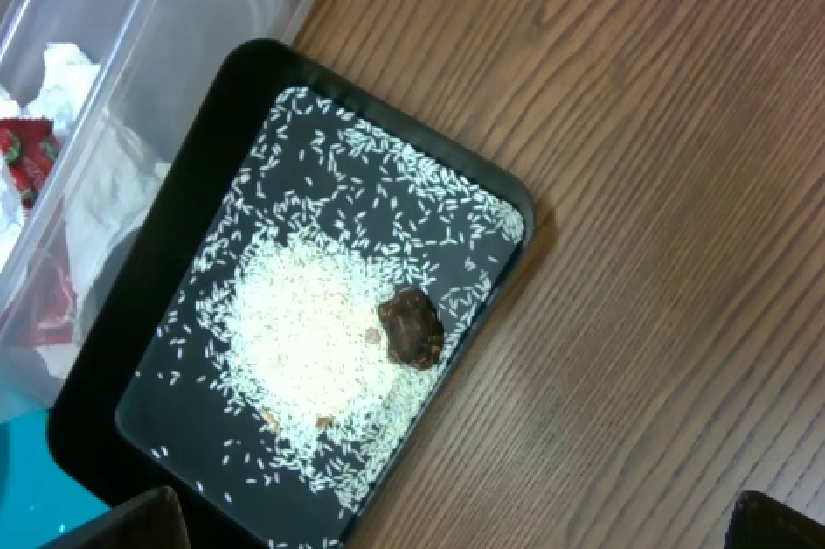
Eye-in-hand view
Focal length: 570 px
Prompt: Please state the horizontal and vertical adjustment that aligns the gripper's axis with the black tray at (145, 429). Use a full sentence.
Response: The gripper should go 0.197 metres to the left and 0.145 metres down.

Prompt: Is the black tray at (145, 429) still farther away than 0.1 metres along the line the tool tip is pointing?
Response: yep

